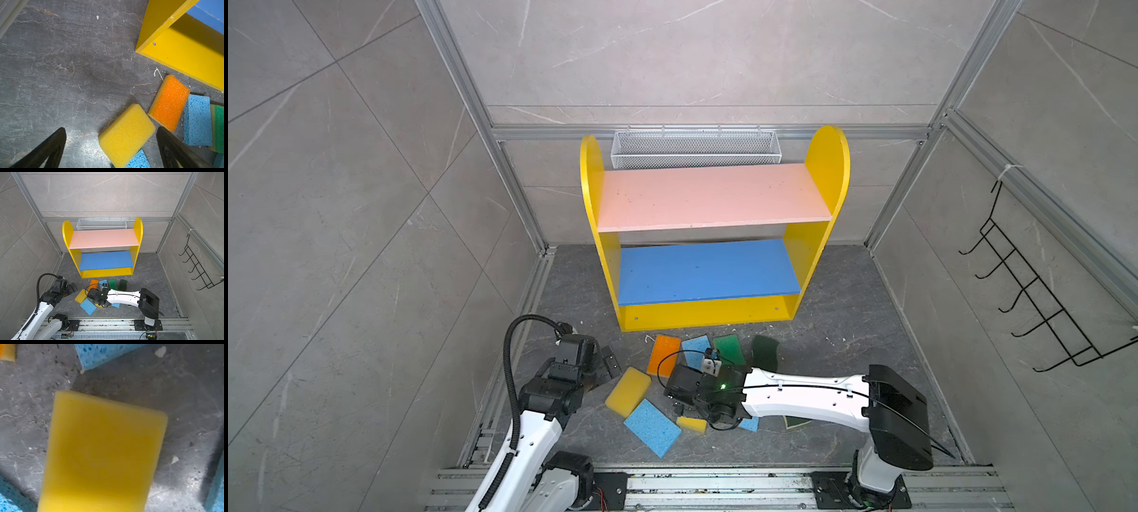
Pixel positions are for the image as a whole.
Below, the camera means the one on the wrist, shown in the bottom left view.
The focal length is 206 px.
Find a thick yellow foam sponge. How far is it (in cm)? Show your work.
Position in the image: (96, 475)
Edge pixels: (45, 467), (149, 491)
Apparent span = √((149 - 45)² + (491 - 467)²) = 107 px
Real span ≈ 6.7 cm
Distance = focal length × real span / apparent span = 206 × 6.7 / 107 = 12.9 cm
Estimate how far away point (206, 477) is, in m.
0.148
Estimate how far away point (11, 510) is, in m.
0.163
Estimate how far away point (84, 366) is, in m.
0.139
